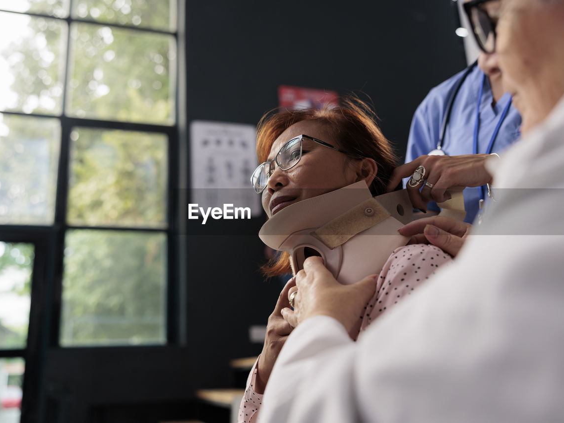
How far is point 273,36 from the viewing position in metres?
3.94

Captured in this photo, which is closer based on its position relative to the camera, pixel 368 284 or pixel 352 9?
pixel 368 284

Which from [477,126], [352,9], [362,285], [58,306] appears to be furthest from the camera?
[352,9]

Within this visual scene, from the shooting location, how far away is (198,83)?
3638 millimetres

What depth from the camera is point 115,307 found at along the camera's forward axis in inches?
130

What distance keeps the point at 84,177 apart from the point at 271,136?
248cm

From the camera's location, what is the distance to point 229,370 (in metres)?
3.28

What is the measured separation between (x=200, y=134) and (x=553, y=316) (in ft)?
10.9

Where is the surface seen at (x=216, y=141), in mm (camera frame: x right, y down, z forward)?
(-460, -490, 3557)

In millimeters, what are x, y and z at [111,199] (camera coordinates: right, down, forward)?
(-1164, -81, 3452)

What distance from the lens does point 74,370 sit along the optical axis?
3.02 metres

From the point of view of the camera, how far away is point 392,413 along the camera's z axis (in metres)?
0.40

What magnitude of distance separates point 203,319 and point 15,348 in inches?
44.9

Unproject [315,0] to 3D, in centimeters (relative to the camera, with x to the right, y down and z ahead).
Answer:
(28, -175, 421)

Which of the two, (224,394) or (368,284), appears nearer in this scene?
(368,284)

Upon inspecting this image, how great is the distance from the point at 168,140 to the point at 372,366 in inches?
135

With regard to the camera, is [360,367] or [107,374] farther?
[107,374]

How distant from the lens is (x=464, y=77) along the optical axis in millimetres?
1579

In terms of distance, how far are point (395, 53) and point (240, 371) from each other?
2.86 metres

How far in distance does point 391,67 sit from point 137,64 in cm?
206

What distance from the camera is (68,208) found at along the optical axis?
131 inches

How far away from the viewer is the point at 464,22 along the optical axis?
3736 mm

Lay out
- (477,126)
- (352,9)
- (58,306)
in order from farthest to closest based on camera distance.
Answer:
(352,9), (58,306), (477,126)
